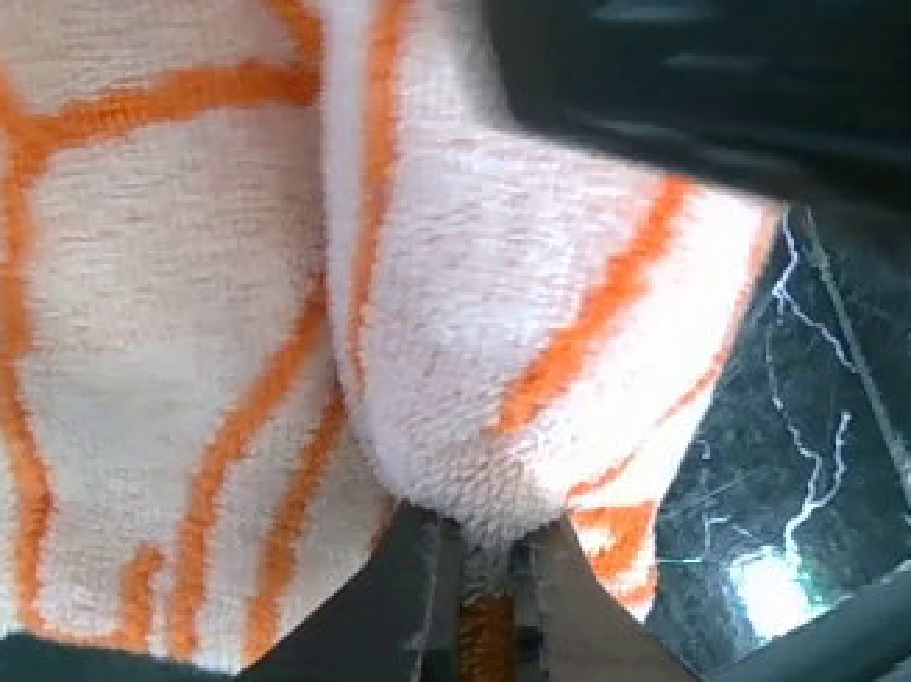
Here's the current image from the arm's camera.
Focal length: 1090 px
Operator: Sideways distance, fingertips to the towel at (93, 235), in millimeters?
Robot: 45 left
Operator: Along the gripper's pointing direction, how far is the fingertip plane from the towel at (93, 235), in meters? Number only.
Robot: 0.009
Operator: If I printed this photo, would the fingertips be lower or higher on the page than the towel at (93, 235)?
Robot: lower
